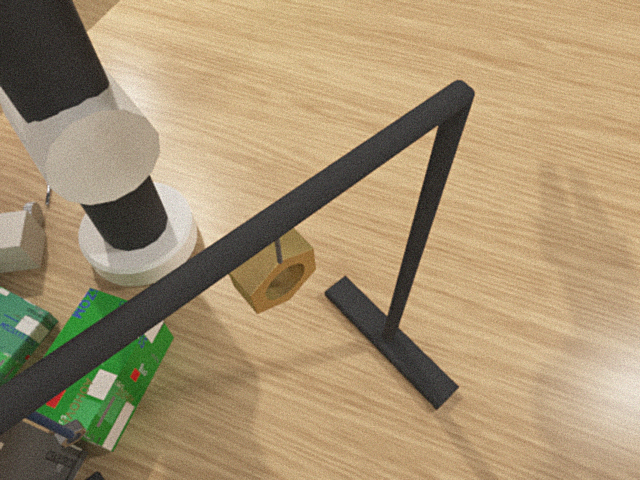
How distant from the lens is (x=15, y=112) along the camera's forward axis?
400 millimetres

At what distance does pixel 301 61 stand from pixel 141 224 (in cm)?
37.9

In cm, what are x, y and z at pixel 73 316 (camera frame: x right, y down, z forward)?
(-22.2, 6.9, 45.8)

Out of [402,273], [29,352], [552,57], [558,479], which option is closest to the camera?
[402,273]

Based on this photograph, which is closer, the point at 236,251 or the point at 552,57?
the point at 236,251

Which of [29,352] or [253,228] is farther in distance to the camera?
[29,352]

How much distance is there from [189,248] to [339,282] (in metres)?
0.170

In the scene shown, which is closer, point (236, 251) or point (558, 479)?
point (236, 251)

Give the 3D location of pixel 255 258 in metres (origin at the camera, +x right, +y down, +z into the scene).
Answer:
(-0.030, 0.009, 0.236)

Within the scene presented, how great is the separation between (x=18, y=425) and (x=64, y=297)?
0.211 meters

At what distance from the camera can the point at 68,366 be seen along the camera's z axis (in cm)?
16.7

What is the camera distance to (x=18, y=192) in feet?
2.035

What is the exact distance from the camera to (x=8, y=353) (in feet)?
1.592

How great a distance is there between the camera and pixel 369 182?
628 millimetres

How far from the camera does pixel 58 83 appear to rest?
355mm

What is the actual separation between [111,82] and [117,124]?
50 mm

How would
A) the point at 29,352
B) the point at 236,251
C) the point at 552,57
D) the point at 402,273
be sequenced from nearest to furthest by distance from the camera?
the point at 236,251 → the point at 402,273 → the point at 29,352 → the point at 552,57

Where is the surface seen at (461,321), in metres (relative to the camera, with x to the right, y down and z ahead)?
(0.147, 0.085, 0.528)

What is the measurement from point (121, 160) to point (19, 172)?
1.011ft

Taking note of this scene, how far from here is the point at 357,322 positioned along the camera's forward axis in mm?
516

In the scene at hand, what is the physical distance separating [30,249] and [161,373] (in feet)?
0.664

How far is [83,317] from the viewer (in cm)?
45.7

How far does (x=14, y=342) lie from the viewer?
0.491 m
